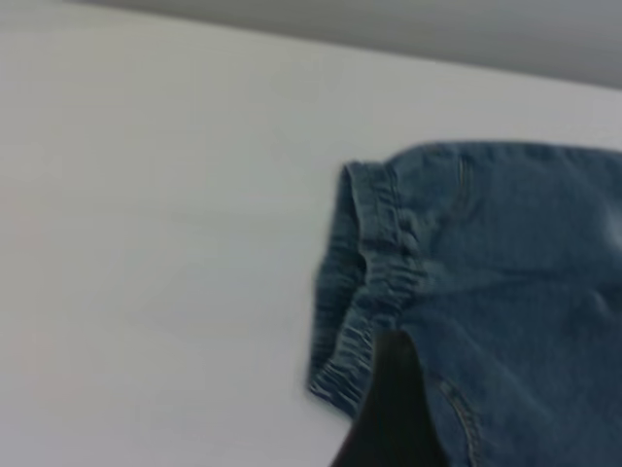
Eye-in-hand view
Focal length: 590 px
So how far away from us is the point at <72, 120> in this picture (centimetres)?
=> 54.4cm
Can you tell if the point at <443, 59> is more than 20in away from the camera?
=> yes
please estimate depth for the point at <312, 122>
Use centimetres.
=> 59.0cm
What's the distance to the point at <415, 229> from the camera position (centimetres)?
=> 52.3cm
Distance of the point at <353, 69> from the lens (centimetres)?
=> 64.3cm
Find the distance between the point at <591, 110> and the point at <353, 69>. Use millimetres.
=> 269mm
